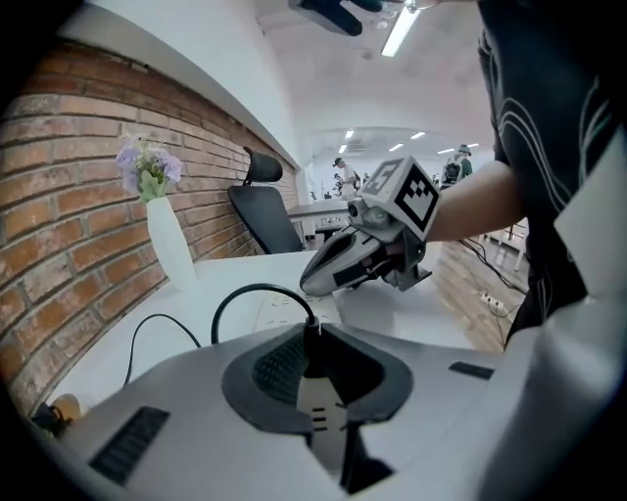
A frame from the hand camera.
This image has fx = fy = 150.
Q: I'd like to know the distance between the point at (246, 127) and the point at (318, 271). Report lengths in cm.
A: 120.5 centimetres.
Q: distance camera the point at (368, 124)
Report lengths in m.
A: 2.193 metres.
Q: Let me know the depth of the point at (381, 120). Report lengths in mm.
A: 2130 millimetres.
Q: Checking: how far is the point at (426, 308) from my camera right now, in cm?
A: 16.7 centimetres.
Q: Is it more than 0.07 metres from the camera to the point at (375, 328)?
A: Yes.
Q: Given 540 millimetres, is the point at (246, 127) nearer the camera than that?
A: No.
